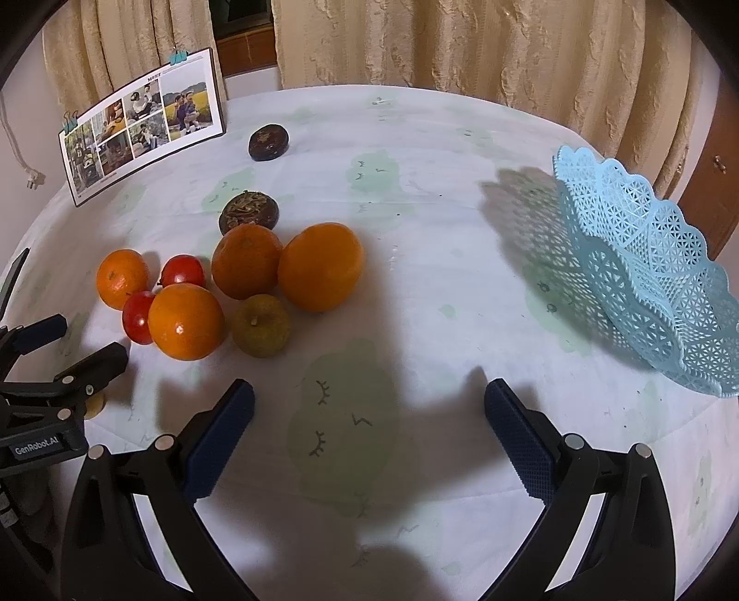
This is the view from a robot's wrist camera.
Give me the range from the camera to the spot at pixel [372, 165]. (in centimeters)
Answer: Close to 21.9 cm.
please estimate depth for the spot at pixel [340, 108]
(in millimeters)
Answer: Roughly 317 mm from the viewpoint.
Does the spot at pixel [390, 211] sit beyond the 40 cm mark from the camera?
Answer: No
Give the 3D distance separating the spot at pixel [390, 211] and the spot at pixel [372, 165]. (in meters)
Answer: I get 0.069 m.
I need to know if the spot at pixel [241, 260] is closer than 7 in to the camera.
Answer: Yes
